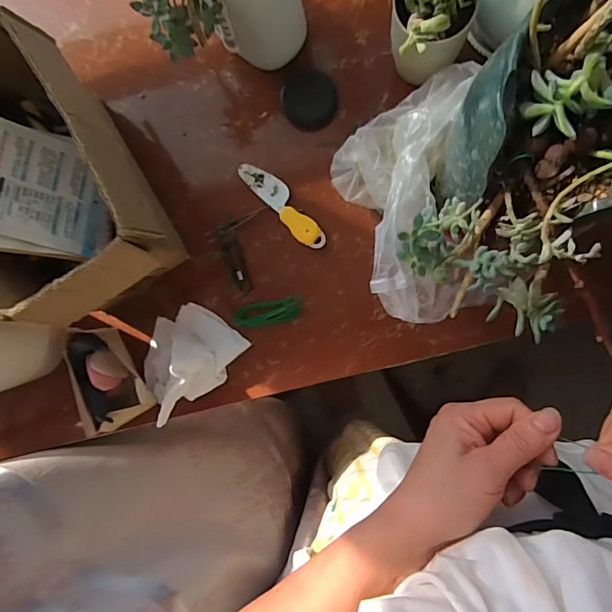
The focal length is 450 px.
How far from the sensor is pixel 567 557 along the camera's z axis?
0.22 meters

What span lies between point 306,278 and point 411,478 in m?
0.30

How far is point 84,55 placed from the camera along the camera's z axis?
0.55 metres

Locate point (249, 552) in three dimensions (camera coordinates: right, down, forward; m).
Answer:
(-0.072, 0.321, 0.580)

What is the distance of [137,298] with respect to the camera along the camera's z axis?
556 millimetres

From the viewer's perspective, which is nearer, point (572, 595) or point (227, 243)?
point (572, 595)

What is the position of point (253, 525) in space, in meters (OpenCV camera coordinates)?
(-0.072, 0.306, 0.622)

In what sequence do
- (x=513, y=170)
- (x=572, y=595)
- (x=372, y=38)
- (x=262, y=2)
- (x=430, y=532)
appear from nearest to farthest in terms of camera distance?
(x=572, y=595) < (x=430, y=532) < (x=513, y=170) < (x=262, y=2) < (x=372, y=38)

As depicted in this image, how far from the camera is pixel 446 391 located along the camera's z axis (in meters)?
1.29

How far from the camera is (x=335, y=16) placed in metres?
0.53

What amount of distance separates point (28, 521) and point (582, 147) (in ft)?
1.85

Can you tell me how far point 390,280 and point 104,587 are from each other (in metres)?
0.40

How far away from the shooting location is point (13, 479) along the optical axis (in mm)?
467

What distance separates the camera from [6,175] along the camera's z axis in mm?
442

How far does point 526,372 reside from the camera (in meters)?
1.26

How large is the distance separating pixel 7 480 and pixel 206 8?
48.7cm

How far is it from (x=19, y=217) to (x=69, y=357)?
15.9cm

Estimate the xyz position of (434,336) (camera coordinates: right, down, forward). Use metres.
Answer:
(0.152, 0.036, 0.518)

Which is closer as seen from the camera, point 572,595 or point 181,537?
point 572,595

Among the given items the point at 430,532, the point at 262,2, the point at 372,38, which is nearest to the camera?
the point at 430,532

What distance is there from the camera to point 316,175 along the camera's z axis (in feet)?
1.75

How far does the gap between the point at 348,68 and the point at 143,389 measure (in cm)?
43.3

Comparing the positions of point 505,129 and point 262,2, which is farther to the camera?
point 262,2
